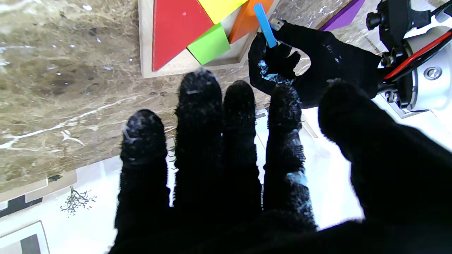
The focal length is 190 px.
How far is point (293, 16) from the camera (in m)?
0.286
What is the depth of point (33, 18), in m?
0.154
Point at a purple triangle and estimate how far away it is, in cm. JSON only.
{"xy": [341, 19], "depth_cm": 34.1}
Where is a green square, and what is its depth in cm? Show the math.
Pixel: (210, 45)
Edge pixels: (193, 54), (225, 35)
Span in the image = sqrt((225 - 193)^2 + (54 - 35)^2) = 37 px
Real span: about 4.9 cm
Distance from the camera = focal length * real span / span in the image = 190 * 4.9 / 37 = 25.2 cm
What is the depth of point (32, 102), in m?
0.223
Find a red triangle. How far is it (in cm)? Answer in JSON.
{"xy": [182, 21], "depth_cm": 19.9}
